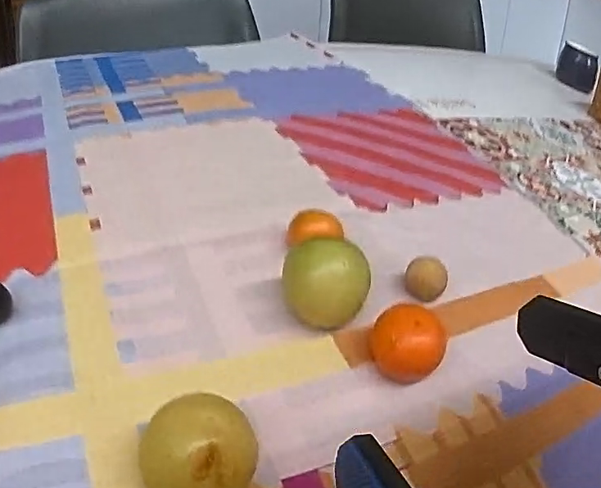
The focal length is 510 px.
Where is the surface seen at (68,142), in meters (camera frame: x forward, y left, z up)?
(0.421, 0.207, 0.099)

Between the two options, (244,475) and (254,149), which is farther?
(254,149)

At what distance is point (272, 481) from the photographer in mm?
202

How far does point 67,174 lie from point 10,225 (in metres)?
0.076

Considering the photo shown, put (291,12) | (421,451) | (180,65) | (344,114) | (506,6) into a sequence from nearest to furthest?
(421,451), (344,114), (180,65), (291,12), (506,6)

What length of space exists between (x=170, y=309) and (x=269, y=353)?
0.062 meters

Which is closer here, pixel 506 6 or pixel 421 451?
pixel 421 451

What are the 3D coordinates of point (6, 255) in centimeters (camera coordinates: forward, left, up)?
(28.8, 18.9, -0.4)

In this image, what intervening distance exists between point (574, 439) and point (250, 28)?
0.730 meters

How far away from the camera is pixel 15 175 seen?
14.50 inches

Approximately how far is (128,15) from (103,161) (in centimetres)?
39.1

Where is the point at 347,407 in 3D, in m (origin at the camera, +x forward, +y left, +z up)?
(0.240, -0.026, -0.079)

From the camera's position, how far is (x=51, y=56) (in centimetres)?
62.2

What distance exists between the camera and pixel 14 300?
10.15 inches

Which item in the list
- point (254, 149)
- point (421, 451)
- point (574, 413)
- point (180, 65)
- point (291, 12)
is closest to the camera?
point (421, 451)

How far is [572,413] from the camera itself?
259 millimetres

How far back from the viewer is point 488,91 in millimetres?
722

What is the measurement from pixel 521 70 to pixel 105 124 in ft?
2.661

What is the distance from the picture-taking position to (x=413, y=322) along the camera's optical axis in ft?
0.808

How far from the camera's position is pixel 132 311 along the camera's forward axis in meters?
0.267

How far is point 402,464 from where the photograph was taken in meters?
0.219

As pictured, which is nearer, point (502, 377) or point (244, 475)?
point (244, 475)

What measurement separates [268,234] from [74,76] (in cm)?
39.8
